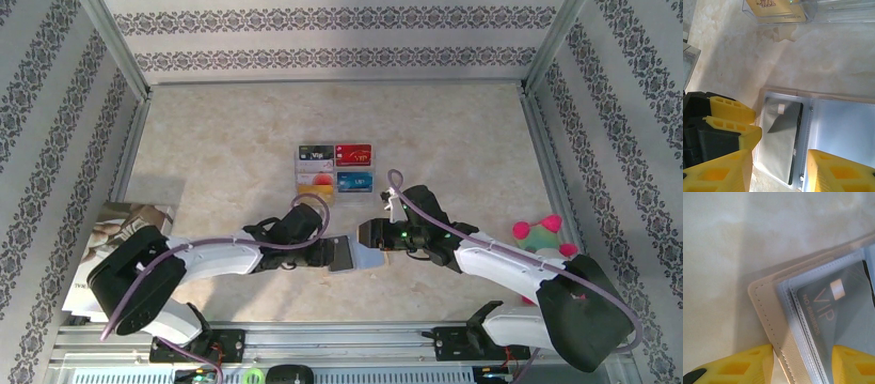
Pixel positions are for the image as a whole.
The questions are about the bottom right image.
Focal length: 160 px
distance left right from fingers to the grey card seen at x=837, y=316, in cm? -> From here, 2.2 cm to the right.
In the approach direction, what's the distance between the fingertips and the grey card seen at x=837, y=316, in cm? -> Still 1.9 cm.
